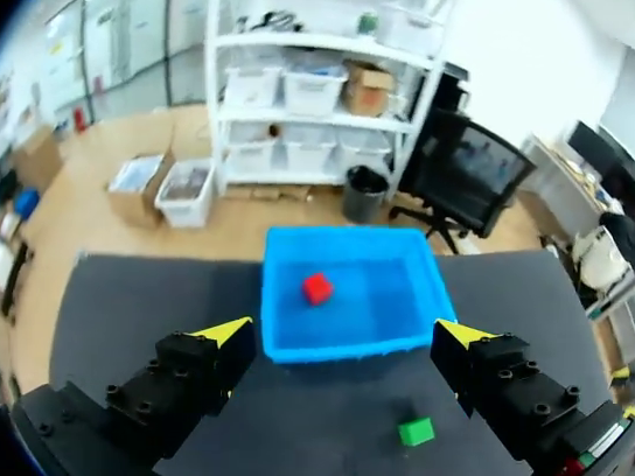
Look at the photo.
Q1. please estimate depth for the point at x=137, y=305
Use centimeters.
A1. 28.6 cm

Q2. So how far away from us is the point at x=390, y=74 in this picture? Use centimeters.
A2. 100.3 cm

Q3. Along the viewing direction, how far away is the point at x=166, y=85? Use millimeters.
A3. 2231 mm

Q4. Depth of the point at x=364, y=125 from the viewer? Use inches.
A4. 47.4 in

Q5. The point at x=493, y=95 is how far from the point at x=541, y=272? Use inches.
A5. 70.6 in

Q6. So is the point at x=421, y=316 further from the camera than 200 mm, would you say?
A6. yes

